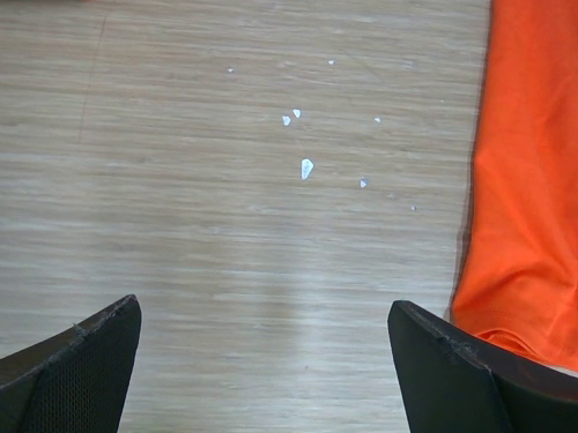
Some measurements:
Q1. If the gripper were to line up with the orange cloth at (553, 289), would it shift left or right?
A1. Right

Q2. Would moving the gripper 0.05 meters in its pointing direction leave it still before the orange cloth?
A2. Yes

